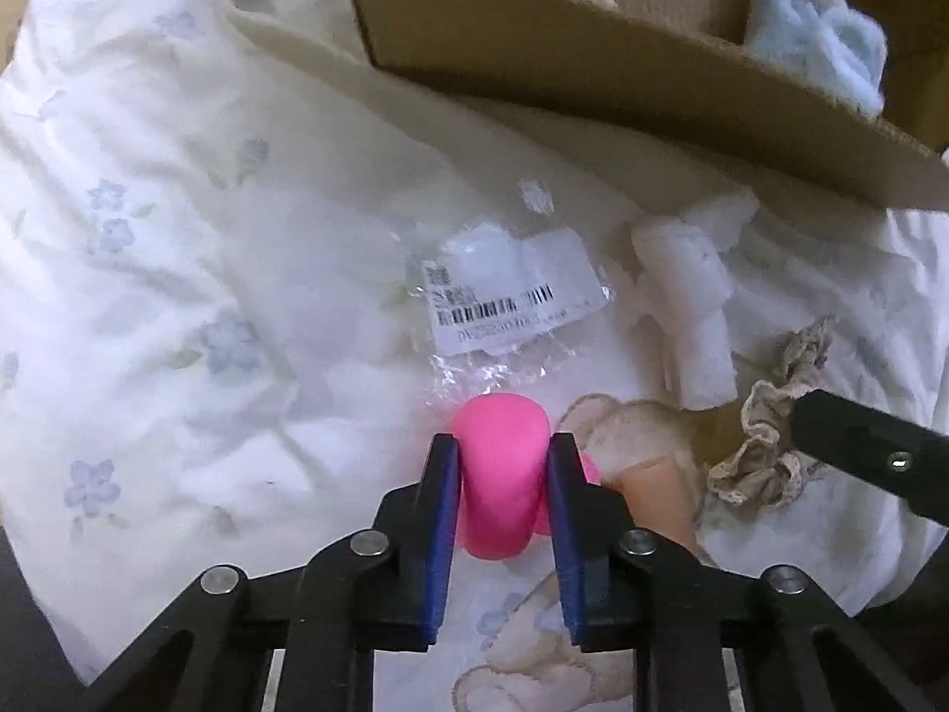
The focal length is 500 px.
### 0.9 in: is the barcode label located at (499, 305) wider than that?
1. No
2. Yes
2. Yes

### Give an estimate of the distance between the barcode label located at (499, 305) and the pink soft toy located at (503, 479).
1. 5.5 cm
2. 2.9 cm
1. 5.5 cm

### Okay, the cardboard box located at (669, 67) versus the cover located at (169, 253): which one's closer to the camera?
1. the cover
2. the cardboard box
2. the cardboard box

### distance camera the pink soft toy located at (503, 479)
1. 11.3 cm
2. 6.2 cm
1. 11.3 cm

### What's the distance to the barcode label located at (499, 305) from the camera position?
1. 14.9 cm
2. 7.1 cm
1. 14.9 cm

